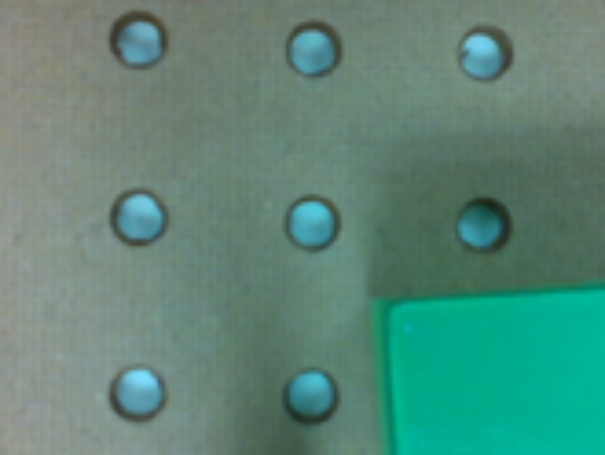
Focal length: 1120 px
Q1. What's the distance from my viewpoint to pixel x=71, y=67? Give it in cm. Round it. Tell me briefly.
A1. Estimated at 17 cm.

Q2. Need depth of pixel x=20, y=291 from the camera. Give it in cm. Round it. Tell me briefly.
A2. Somewhere near 16 cm.

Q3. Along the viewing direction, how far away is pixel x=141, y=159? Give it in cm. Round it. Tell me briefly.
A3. Maybe 16 cm.

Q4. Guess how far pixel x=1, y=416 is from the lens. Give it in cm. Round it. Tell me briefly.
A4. About 16 cm.

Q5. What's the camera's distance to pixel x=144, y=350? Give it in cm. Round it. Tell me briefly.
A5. I'd say 16 cm.

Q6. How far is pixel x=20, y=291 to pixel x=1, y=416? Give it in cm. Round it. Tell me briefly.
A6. Straight line: 2 cm.

